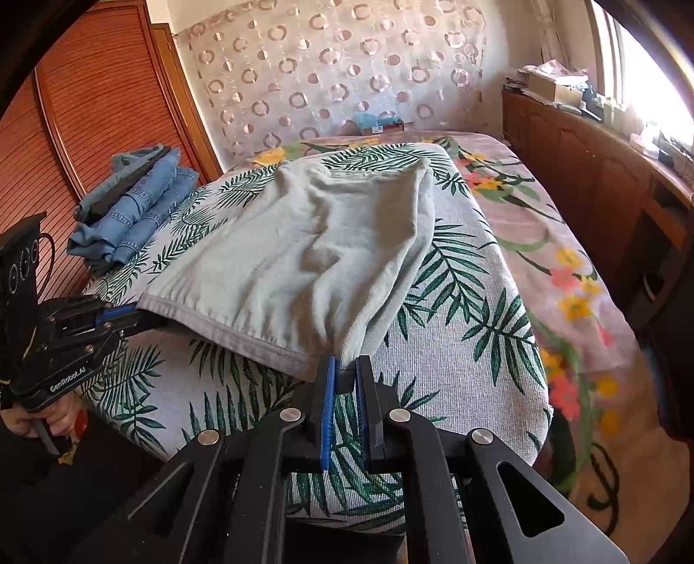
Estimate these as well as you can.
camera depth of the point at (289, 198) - 27.6 cm.
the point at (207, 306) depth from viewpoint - 17.2 cm.
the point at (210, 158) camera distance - 192.5 cm.
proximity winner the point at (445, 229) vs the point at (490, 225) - The point at (445, 229).
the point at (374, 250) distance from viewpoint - 20.3 cm.
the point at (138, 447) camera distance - 13.4 cm.
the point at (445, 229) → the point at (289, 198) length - 16.7 cm.
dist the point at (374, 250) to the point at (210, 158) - 242.1 cm.
